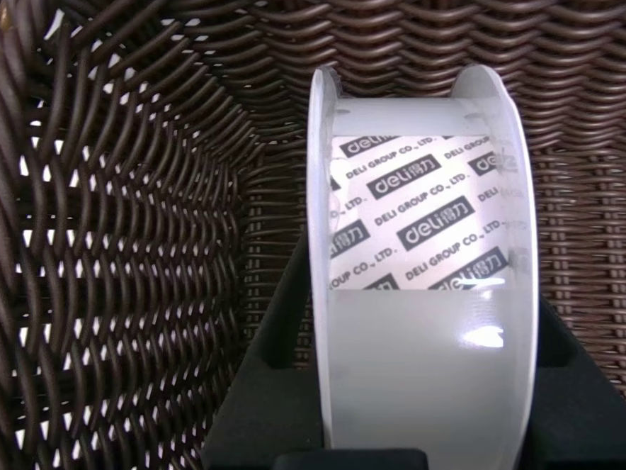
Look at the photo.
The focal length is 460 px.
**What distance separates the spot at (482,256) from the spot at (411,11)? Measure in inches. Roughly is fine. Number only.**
3

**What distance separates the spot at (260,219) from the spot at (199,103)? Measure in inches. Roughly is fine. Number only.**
2

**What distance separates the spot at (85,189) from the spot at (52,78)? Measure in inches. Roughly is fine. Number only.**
1

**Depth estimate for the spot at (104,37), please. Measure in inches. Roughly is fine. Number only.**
5

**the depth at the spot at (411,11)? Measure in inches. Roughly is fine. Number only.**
5

